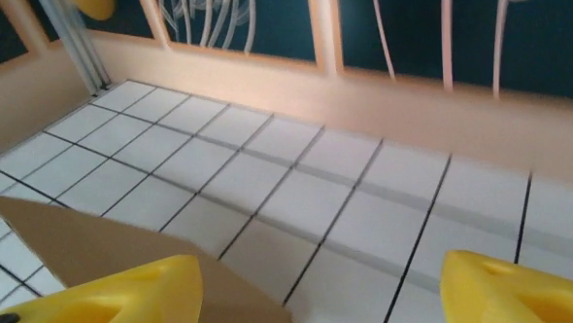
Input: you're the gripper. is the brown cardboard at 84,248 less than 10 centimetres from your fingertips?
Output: no
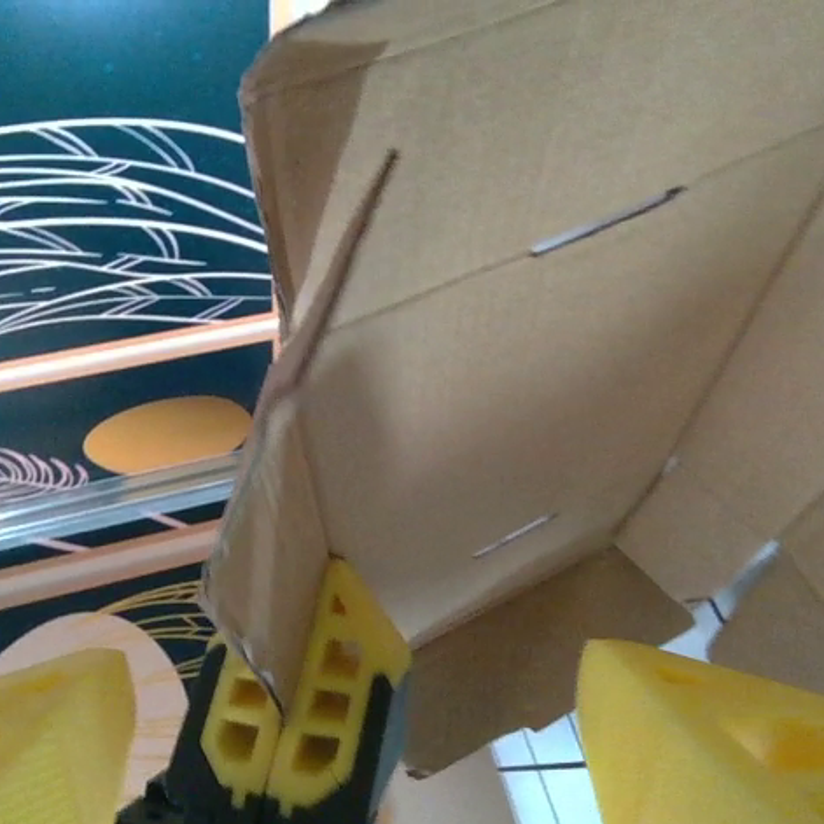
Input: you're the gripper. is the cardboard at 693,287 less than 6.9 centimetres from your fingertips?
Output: no
